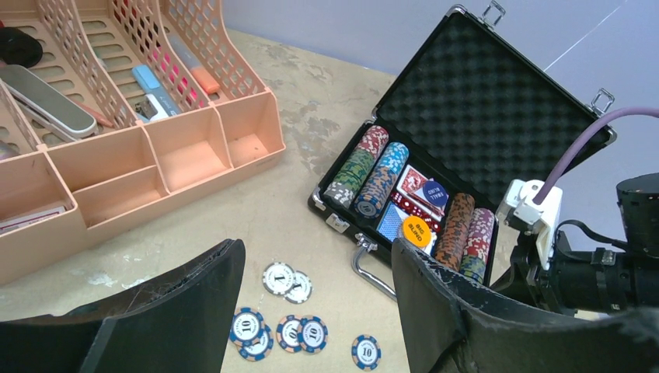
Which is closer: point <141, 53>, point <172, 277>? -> point <172, 277>
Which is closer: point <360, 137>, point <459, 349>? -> point <459, 349>
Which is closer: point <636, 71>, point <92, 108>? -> point <92, 108>
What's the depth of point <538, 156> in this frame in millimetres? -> 521 millimeters
